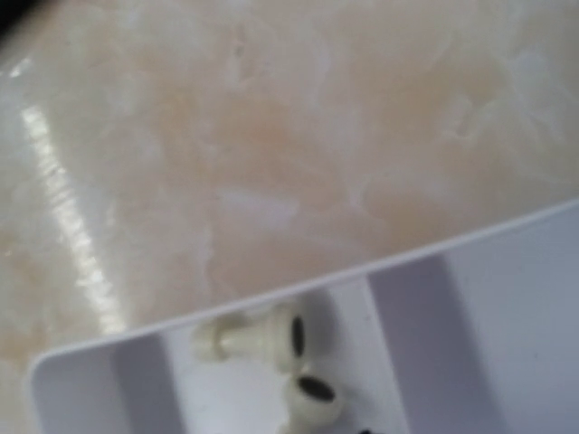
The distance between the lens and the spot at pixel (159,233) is 134 mm.
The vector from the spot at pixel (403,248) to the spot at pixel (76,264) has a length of 99 mm.
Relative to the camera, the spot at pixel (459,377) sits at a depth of 115 mm.
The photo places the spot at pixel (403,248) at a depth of 123 mm.
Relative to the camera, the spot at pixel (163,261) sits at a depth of 133 mm.
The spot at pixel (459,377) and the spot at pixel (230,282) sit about 68 mm from each other.
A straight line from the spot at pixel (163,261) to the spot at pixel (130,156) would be 34 mm long.
